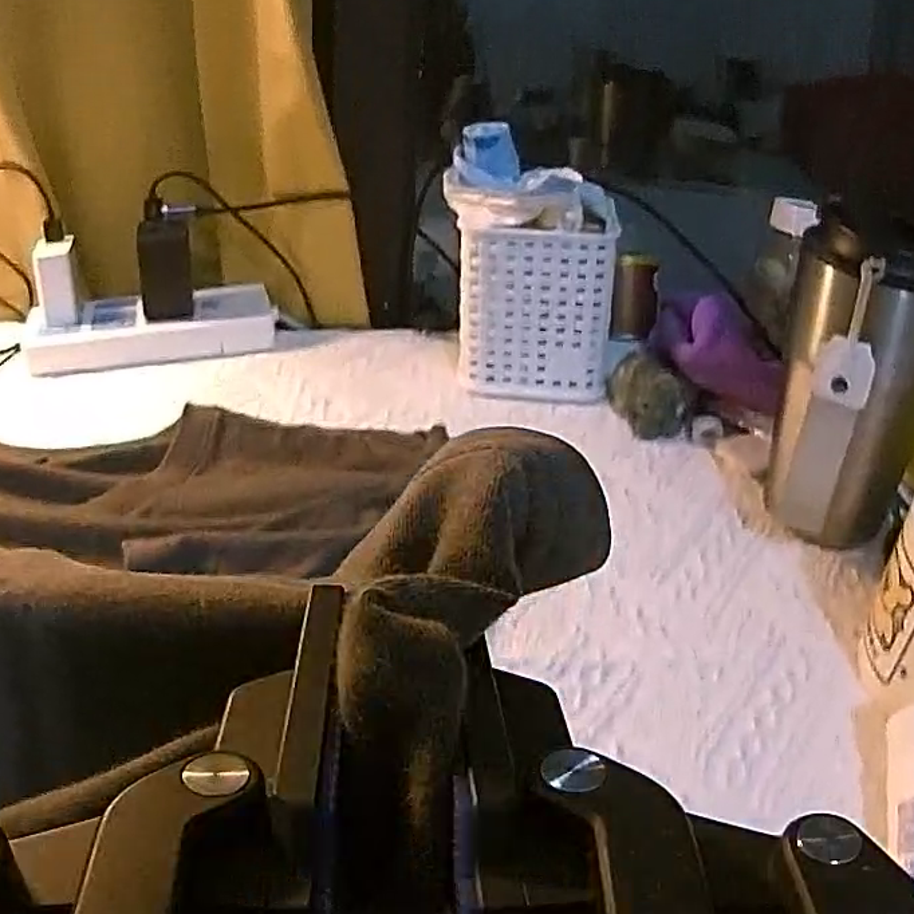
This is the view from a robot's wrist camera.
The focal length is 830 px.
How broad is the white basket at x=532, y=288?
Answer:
9.2 cm
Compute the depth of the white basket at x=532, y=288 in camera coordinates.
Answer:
49.7 cm
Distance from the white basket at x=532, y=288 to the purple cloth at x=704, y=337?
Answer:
10.9 cm
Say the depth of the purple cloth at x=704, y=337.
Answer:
47.5 cm
